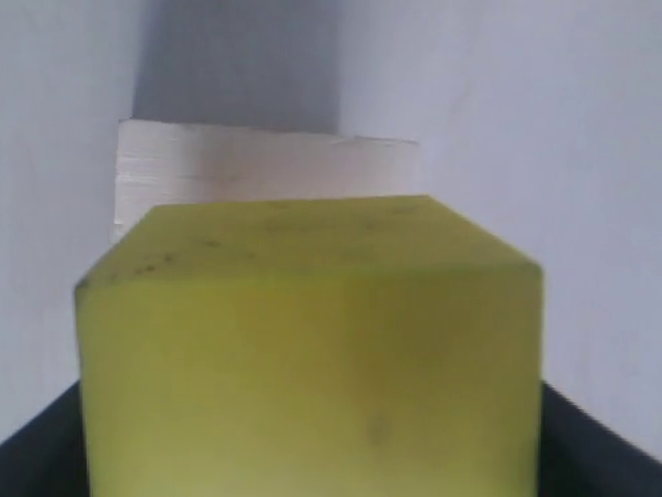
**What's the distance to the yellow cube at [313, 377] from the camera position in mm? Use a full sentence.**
The yellow cube at [313, 377] is at a depth of 78 mm.

